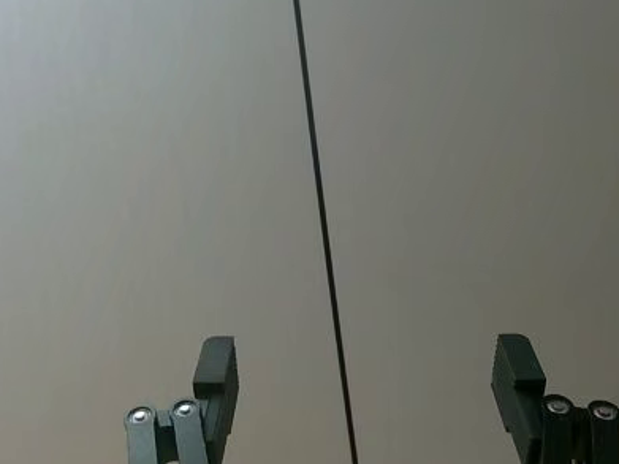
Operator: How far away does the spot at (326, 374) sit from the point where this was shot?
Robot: The spot at (326, 374) sits about 42.1 cm away.
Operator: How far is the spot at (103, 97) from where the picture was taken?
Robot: Roughly 40.2 cm.
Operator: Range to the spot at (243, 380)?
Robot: About 41.4 cm.
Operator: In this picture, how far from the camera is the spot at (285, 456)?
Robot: It's 41.7 cm away.
